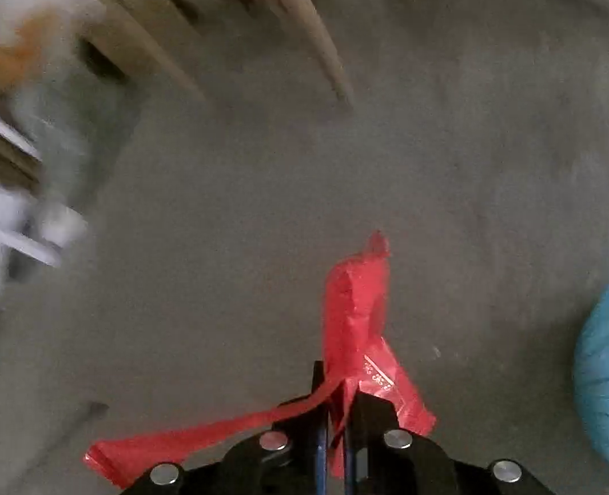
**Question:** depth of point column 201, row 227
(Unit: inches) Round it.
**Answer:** 21 in.

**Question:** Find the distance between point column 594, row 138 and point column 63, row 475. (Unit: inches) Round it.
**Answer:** 42 in.

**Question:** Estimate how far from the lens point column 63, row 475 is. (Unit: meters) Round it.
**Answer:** 0.48 m.

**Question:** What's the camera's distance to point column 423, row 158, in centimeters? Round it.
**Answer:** 42 cm.

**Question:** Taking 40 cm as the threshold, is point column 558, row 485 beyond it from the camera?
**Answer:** No.

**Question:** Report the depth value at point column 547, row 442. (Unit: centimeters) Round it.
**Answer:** 23 cm.

